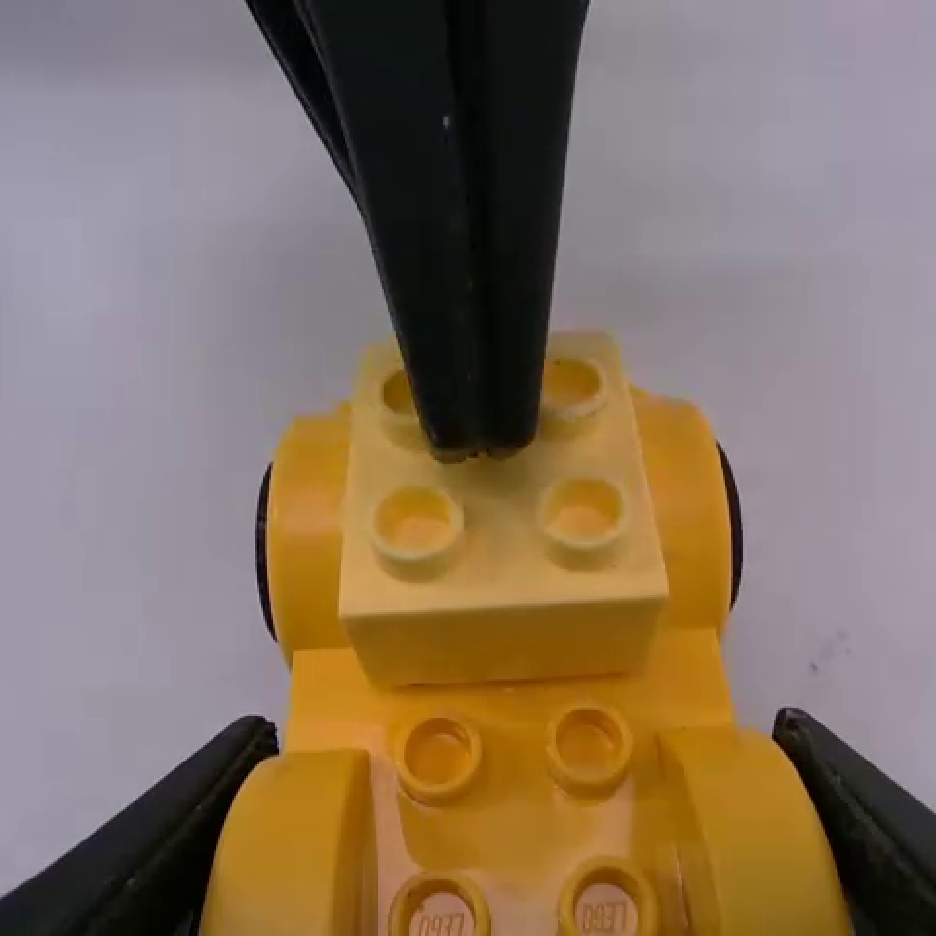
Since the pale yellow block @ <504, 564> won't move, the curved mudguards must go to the right in the image to meet it.
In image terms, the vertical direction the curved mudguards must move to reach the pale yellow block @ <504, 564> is up.
